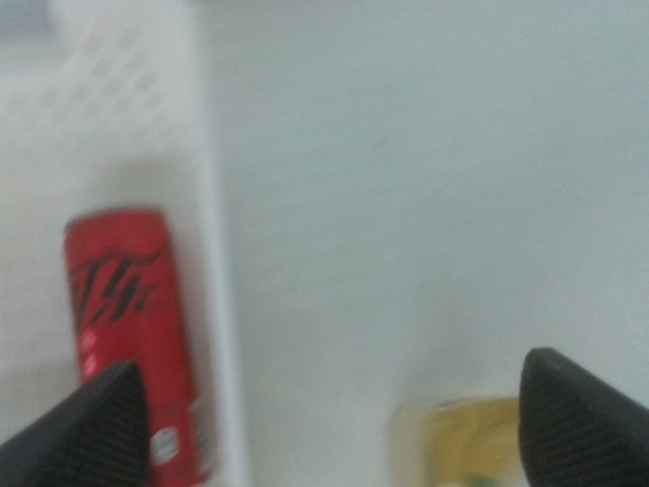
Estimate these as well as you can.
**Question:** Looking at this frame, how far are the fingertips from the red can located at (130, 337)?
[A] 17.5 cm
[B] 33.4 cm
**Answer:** [A] 17.5 cm

